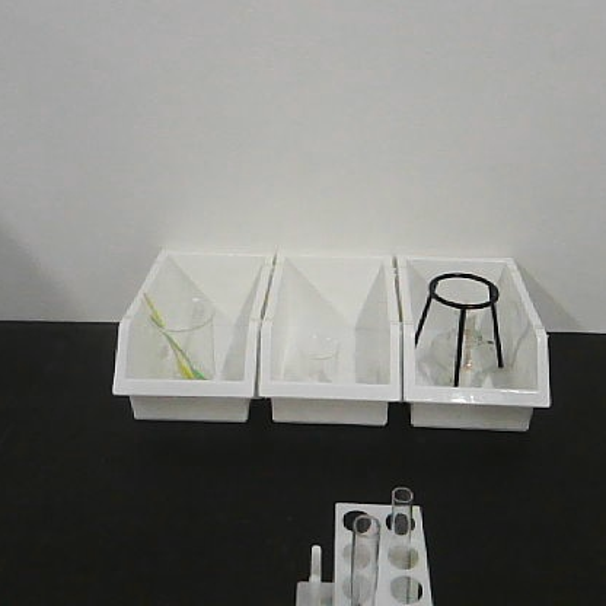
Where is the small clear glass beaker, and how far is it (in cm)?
(319, 353), 92.8 cm
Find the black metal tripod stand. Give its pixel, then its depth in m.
(481, 302), 0.952 m
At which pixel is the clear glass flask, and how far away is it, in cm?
(478, 367), 88.8 cm
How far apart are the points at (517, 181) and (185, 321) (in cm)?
47.7
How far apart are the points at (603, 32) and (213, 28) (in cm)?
45.7
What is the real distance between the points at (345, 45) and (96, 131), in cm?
33.1
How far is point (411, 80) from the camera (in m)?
0.861
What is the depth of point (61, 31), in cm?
86.1
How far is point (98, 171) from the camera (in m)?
0.924
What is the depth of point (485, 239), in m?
0.938
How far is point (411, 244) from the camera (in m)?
0.946
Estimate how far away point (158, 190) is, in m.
0.928
